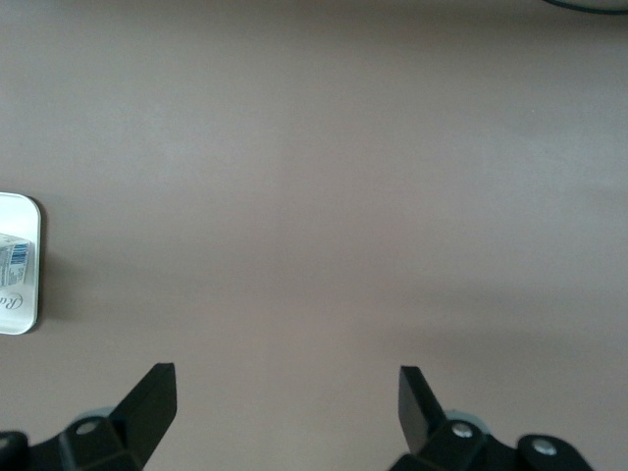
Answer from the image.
[request] Compute the norm of the vector from the spot at (507, 104) to the spot at (367, 224). Use millimeters. Digits only.
[reply] 262
[request] Checking: how far is the spot at (402, 67) from my camera right now (millimeters)? Digits only.
[reply] 539
[request] Find the depth of the spot at (367, 224). Use millimeters. Digits only.
[reply] 562
[request] Compute the depth of the spot at (507, 104) in camera coordinates. Use millimeters. Digits only.
[reply] 538
